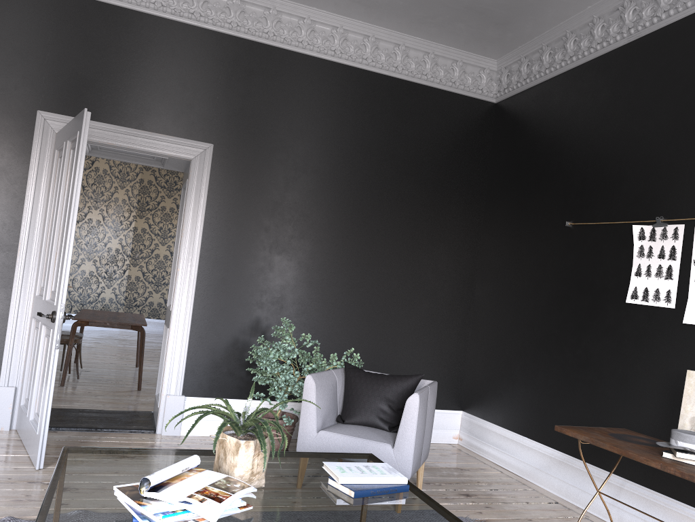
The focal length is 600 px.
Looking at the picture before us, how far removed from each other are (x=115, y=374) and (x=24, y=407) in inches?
129

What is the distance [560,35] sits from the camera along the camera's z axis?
5.26m

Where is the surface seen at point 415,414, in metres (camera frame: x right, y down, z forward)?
(0.43, 0.88, 3.75)

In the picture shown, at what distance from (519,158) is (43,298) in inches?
169

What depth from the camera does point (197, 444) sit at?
493 centimetres

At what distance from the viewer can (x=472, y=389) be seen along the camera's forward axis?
6.03 metres

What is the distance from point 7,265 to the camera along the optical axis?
4738 millimetres

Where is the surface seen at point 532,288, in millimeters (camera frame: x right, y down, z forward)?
(1639, 137, 5334)

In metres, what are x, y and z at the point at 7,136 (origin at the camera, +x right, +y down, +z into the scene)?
(-2.67, -1.07, 4.74)

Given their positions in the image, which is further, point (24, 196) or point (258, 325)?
point (258, 325)

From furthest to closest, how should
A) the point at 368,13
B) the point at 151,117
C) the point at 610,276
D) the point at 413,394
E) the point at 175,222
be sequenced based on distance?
the point at 175,222, the point at 368,13, the point at 151,117, the point at 610,276, the point at 413,394

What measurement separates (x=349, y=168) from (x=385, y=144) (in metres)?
0.45

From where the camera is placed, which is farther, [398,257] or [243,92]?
[398,257]

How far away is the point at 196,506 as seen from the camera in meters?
1.86

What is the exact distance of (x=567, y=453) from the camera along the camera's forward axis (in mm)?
4688

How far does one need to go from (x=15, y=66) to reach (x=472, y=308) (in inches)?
182

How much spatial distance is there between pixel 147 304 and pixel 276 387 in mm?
10030

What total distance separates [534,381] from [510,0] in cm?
318

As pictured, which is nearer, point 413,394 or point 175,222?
point 413,394

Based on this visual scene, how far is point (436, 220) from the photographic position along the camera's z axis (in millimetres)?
6033

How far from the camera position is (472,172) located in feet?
20.3

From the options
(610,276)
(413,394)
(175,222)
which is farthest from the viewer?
(175,222)

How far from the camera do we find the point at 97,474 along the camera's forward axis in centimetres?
229
